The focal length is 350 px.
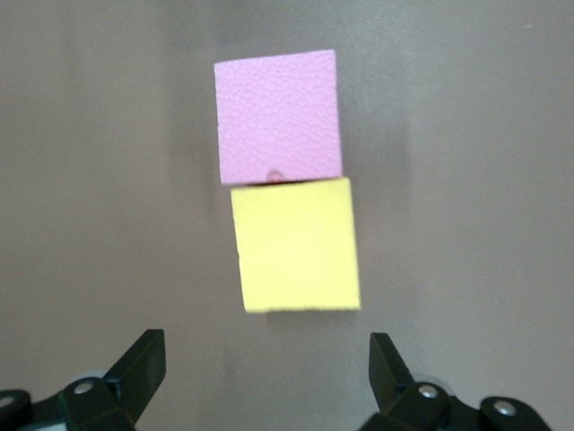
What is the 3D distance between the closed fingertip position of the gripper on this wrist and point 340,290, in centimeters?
4.5

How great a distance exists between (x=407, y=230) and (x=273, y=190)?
97mm

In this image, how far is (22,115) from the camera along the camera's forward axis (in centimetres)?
26.3

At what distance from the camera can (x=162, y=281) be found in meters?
0.253

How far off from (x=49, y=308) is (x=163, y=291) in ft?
0.333

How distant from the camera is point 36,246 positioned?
0.270 m

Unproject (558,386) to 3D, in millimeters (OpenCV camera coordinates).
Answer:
(164, 102, 211)

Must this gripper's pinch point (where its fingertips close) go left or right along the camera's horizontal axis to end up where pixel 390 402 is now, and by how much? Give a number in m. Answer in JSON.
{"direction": "right", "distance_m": 0.044}

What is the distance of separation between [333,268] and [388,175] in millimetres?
82

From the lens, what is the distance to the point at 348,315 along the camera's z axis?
231 millimetres

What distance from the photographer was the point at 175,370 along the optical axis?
0.257 meters

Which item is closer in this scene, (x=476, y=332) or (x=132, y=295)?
(x=476, y=332)

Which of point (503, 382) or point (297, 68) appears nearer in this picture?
point (297, 68)

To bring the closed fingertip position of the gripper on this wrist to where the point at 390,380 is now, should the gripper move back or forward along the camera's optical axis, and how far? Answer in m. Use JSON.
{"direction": "back", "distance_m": 0.047}

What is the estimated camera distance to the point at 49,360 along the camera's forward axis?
0.909ft

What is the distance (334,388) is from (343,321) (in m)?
0.048

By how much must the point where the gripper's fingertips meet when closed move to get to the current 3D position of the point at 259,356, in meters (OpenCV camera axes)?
(-0.011, 0.035, 0.080)

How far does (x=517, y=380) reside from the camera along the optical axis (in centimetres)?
21.5

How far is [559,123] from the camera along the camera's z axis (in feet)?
0.654

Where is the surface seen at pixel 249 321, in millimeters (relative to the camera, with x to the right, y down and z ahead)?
(-28, 72, 244)

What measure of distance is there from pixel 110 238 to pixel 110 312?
0.186ft

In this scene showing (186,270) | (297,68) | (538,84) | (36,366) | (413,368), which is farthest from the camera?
(36,366)

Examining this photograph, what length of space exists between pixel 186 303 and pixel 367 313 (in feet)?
0.418

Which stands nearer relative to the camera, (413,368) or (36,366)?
(413,368)

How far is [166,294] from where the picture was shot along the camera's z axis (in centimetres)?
25.3

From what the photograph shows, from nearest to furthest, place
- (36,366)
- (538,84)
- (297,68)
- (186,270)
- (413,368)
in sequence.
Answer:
1. (297,68)
2. (538,84)
3. (413,368)
4. (186,270)
5. (36,366)

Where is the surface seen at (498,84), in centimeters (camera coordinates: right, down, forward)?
(12.3, -7.9, 20.3)
